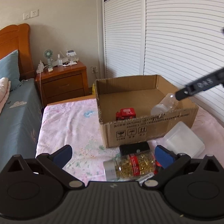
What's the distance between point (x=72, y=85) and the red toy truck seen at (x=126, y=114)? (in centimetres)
95.2 centimetres.
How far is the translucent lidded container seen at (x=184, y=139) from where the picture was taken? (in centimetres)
23.4 centimetres.
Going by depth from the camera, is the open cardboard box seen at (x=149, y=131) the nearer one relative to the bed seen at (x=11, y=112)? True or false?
True.
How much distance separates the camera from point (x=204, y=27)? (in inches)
14.0 inches.
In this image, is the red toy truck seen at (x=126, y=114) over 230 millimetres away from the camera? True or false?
True.
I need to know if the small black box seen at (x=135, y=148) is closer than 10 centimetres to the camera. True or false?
False.
